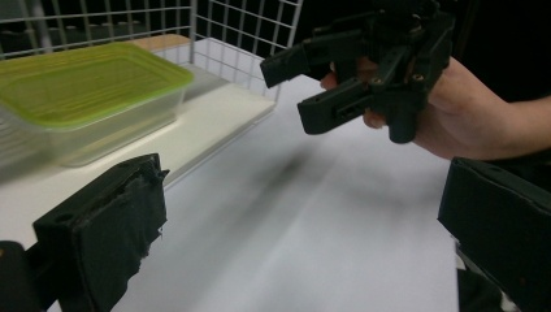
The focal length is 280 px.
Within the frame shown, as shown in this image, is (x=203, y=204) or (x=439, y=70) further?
(x=203, y=204)

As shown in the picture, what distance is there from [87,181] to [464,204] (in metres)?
0.243

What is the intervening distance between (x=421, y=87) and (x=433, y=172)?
0.869 feet

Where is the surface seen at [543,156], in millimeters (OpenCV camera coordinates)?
(229, 0, 239)

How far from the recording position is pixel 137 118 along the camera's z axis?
9.91 inches

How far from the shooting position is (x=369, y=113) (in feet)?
0.809

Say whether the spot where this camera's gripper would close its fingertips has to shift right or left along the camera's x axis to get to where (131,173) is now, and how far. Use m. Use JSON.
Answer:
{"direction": "left", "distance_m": 0.047}

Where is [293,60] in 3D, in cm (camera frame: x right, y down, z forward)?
(1.4, -7.9, 23.4)

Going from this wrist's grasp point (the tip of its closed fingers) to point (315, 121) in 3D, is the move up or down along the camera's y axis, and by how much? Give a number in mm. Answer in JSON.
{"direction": "up", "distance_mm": 28}

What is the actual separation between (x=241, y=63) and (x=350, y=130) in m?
0.236

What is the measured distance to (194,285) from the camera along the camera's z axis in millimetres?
189

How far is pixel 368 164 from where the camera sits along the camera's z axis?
355 millimetres

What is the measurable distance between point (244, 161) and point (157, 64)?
139 millimetres

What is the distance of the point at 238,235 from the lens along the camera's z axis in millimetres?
228

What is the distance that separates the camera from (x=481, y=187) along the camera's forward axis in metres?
0.076

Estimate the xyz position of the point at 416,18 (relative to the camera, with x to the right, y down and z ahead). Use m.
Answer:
(0.098, -0.096, 0.195)

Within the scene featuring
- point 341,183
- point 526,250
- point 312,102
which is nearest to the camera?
point 526,250

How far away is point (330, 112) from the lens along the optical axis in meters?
0.168

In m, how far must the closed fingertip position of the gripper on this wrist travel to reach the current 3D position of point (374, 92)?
0.084

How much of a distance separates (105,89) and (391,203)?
338mm

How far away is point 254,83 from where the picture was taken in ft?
1.472

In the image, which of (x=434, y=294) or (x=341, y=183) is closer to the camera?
(x=434, y=294)

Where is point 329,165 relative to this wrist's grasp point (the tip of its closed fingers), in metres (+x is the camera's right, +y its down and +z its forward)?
(0.054, 0.004, 0.221)

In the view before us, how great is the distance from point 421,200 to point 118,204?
329mm

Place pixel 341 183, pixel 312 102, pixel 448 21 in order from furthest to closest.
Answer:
pixel 341 183 > pixel 448 21 > pixel 312 102

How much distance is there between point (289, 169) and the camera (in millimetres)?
311

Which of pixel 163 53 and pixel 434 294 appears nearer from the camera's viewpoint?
pixel 434 294
